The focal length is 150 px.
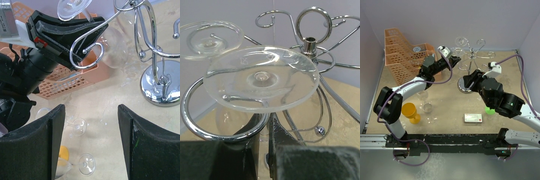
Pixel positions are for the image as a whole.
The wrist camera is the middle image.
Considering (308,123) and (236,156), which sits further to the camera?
(308,123)

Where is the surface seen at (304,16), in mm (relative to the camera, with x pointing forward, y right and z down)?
(609, 147, -310)

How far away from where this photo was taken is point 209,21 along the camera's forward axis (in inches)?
17.54

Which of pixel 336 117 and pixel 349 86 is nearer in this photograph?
pixel 336 117

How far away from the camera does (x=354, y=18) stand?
50.5 cm

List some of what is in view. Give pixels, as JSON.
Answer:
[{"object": "clear wine glass", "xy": [261, 79]}, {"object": "chrome wine glass rack", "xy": [219, 137]}]

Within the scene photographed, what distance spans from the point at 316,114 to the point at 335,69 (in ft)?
0.890

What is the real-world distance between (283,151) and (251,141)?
0.051 meters

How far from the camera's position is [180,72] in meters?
0.425

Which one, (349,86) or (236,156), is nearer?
(236,156)

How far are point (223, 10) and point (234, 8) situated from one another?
5.0cm

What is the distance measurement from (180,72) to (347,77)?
0.641m

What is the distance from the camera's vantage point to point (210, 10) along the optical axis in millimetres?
435

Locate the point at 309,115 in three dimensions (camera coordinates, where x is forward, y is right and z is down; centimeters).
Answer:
(49.7, 13.6, 8.8)

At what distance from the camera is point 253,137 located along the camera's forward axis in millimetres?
85

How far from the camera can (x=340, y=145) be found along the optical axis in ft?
0.110

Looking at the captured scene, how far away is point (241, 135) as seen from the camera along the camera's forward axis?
0.281 feet

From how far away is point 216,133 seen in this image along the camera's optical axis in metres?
0.459
